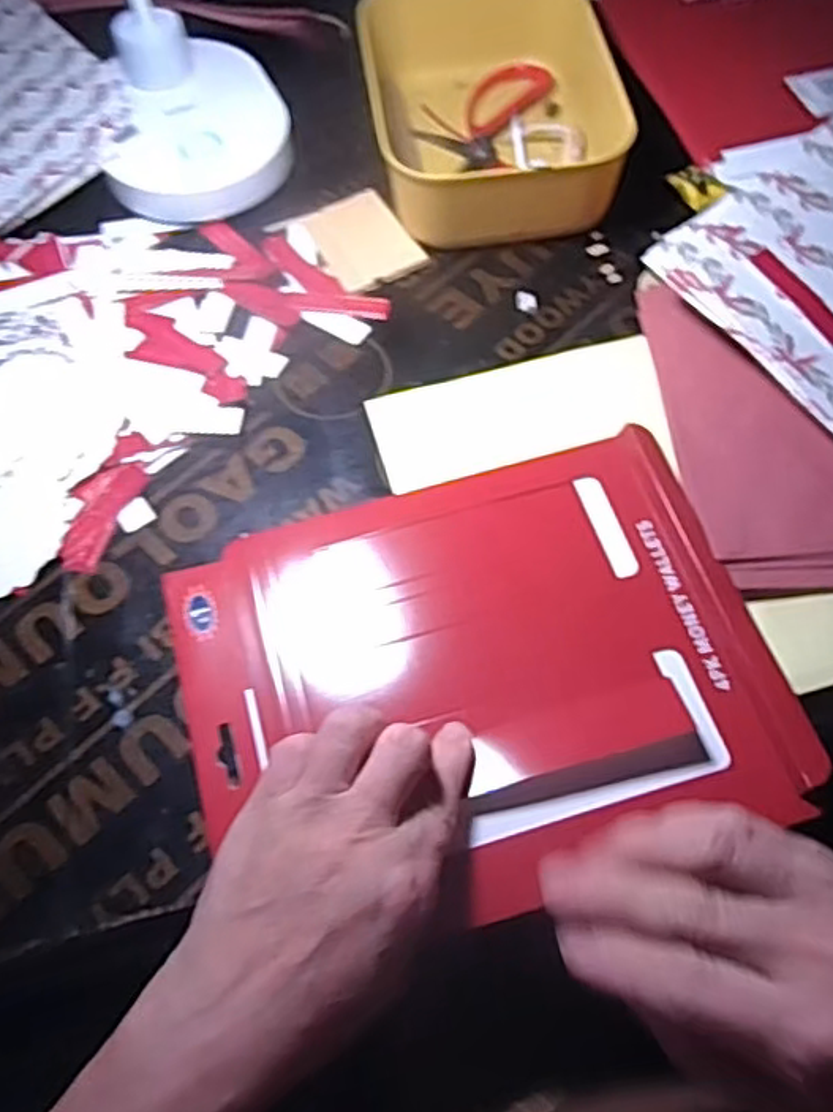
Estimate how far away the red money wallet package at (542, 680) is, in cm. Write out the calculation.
Opposite edges: (205, 840), (783, 671)
Real span ≈ 27.0 cm
Apparent span = sqrt((783 - 205)^2 + (840 - 671)^2) = 602 px
Focal length ≈ 880 px
Distance from the camera = focal length * real span / apparent span = 880 * 27.0 / 602 = 39.5 cm
